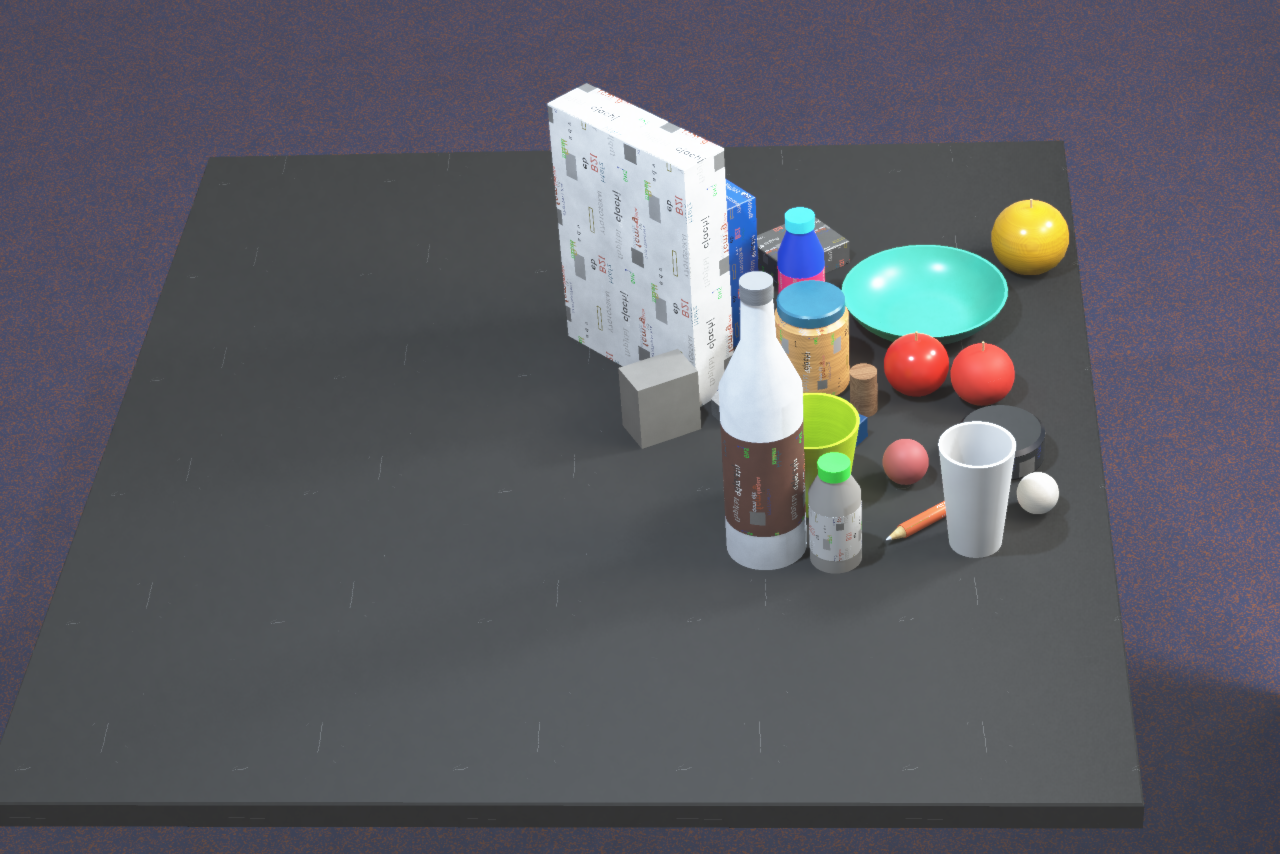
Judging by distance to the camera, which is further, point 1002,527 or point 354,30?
point 354,30

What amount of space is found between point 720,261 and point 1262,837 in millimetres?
1239

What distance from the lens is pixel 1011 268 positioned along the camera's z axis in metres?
2.91

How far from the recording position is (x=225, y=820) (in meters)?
2.37

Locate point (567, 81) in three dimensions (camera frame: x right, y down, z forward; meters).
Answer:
(-0.135, -0.645, 5.099)

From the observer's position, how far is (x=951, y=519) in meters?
2.54

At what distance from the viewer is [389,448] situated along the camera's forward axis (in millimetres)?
2748

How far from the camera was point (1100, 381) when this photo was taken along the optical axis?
167.21 inches

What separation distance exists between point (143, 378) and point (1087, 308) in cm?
198.2

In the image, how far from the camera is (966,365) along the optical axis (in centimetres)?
271.5

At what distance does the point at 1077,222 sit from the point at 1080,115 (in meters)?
0.35

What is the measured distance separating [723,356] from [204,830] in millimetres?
1201

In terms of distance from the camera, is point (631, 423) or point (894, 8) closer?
point (631, 423)

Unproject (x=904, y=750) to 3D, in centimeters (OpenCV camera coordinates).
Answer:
(22.8, 27.9, 235.6)

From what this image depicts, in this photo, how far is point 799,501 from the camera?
2533 mm

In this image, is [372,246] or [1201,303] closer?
[372,246]

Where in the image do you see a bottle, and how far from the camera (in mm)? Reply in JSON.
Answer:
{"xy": [762, 439], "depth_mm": 2468}

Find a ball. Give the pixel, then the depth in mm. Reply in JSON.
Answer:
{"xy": [905, 461], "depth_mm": 2622}

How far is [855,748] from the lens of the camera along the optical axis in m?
2.36
